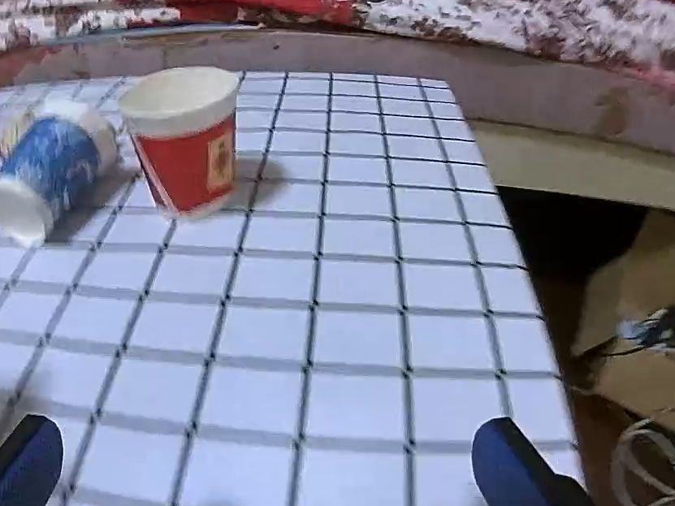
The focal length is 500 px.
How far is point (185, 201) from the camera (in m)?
0.297
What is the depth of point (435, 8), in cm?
49.0
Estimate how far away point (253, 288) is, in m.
0.263
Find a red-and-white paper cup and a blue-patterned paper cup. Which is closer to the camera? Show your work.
Red-and-white paper cup: pixel (180, 115), depth ≈ 25.1 cm
Blue-patterned paper cup: pixel (49, 170), depth ≈ 28.3 cm
Compare the depths: 25.1 < 28.3
Answer: red-and-white paper cup
